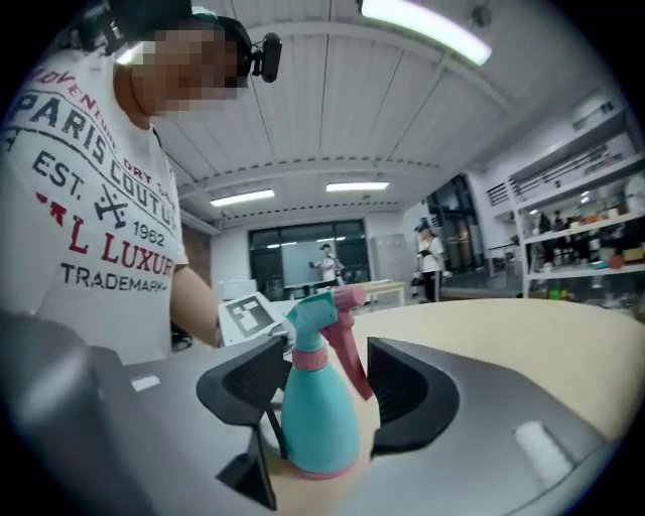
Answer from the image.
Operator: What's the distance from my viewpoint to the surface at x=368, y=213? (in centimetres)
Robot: 430.5 cm
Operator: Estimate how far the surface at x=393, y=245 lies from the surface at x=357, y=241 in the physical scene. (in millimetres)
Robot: 1107 mm
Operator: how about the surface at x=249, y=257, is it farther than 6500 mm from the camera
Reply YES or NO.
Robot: NO
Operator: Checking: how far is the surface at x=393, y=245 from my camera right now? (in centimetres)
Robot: 386.0 cm
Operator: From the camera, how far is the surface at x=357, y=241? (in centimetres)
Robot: 454.9 cm
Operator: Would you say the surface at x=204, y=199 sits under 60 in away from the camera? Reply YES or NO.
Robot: NO
